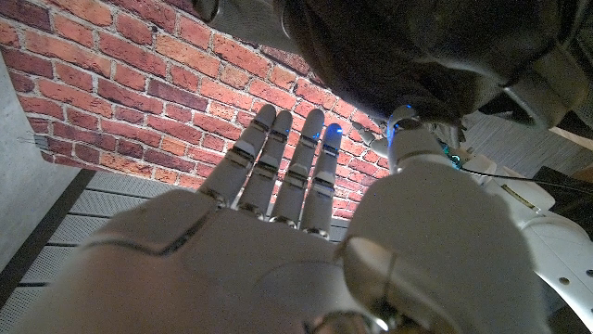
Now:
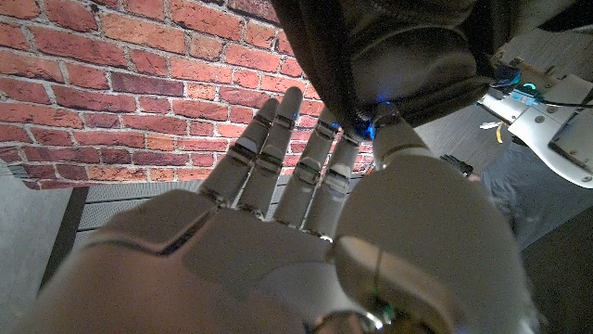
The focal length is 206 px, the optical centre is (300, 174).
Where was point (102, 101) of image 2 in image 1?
[135, 100]
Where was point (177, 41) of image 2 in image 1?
[212, 67]
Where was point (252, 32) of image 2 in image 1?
[276, 73]
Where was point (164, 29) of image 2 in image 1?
[204, 55]
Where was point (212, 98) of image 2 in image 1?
[229, 119]
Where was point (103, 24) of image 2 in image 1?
[157, 42]
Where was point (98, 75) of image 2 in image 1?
[139, 78]
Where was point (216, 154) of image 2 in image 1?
hidden
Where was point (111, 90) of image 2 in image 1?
[146, 92]
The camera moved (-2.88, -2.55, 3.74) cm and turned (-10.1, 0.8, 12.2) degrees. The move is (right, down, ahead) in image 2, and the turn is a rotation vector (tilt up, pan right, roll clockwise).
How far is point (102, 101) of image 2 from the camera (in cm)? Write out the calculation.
In image 1: (135, 100)
Lens distortion: small
Corrected for the turn = (135, 100) rotated by (10.1, -0.8, -12.2) degrees = (102, 96)
Disparity in y = 96 − 101 = -5 px, too small to triangulate
Estimated depth ≈ 62.8 cm
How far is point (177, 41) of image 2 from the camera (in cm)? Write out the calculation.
In image 1: (212, 67)
Lens distortion: small, but non-square pixels can throw off triangulation
Estimated depth ≈ 58.7 cm
